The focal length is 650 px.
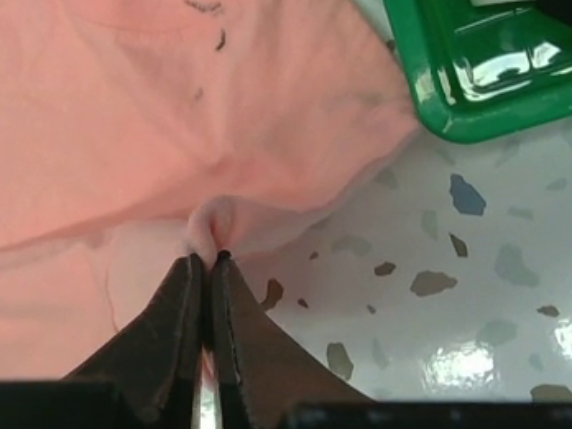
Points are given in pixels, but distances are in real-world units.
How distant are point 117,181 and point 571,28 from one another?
236mm

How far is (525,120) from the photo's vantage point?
240 millimetres

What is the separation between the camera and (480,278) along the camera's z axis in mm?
309

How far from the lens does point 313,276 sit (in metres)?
0.33

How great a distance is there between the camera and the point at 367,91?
1.028 feet

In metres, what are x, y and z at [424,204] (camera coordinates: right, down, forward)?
(0.064, -0.005, 0.313)

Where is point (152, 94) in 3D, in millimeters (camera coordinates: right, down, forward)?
(-74, -66, 349)

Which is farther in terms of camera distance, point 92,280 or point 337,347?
point 92,280

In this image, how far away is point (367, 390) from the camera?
0.33m

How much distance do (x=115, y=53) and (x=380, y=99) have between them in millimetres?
150

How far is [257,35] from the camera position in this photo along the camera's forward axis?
0.33 meters

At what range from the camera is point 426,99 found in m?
0.25

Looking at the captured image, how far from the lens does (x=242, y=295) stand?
4.58 inches

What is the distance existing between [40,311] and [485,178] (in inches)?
10.58

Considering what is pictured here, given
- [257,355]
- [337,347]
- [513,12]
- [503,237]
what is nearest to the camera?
[257,355]

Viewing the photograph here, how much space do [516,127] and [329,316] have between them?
137 mm

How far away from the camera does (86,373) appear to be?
0.258ft

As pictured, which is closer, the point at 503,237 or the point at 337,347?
the point at 503,237

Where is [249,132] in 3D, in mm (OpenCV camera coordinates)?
(-19, -42, 332)

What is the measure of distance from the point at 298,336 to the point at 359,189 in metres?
0.08

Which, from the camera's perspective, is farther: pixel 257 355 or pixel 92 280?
pixel 92 280

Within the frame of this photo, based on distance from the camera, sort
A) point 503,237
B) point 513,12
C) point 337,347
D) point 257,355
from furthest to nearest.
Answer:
1. point 337,347
2. point 503,237
3. point 513,12
4. point 257,355

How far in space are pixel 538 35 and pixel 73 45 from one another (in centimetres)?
24.4
